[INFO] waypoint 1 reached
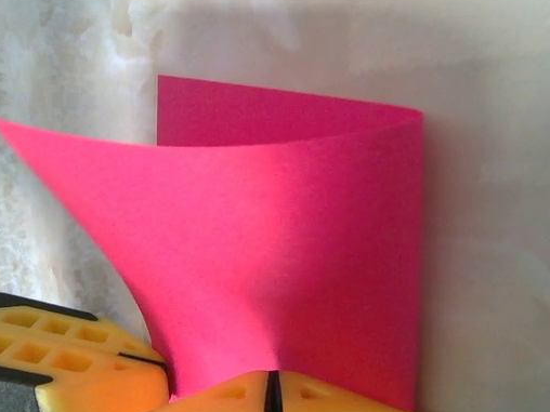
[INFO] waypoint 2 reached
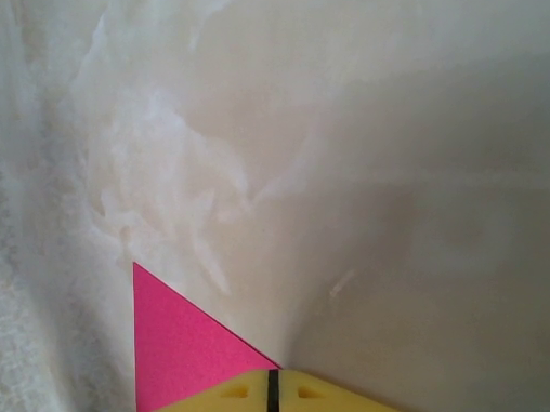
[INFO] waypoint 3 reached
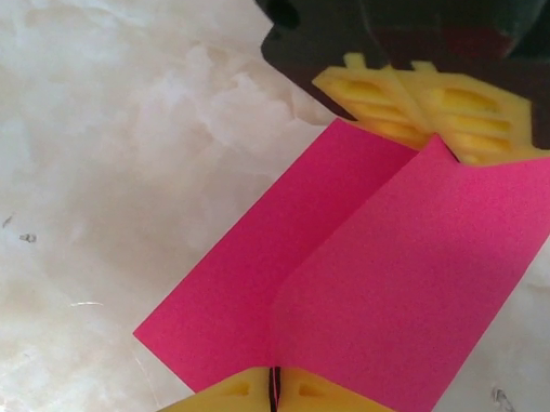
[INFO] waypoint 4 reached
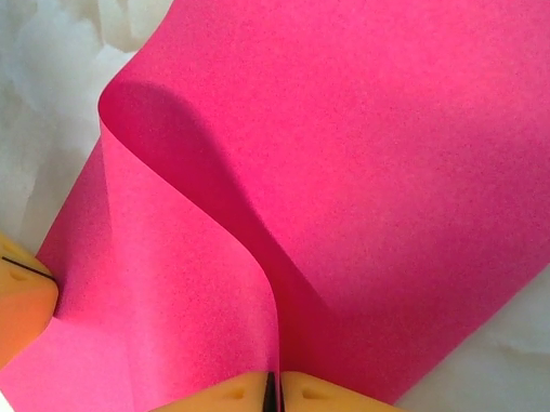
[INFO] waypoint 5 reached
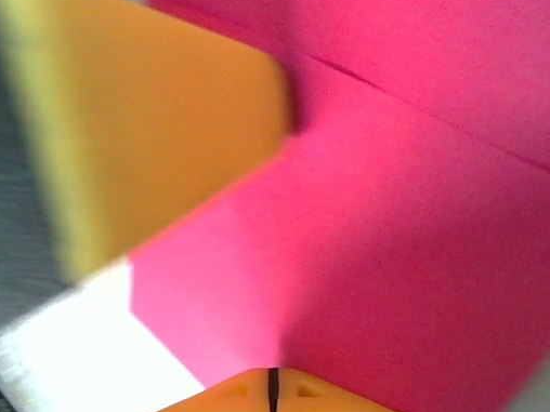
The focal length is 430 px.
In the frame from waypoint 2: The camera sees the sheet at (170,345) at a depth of 13 cm.
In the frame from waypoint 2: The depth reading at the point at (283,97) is 8 cm.
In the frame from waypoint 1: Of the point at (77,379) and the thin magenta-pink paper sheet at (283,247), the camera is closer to the thin magenta-pink paper sheet at (283,247).
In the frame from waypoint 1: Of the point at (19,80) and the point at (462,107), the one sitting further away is the point at (19,80).
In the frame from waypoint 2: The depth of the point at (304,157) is 8 cm.
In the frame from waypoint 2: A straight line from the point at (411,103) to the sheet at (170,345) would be 10 cm long.
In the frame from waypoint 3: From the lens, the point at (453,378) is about 14 cm away.
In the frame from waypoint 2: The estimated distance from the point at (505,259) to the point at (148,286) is 11 cm.
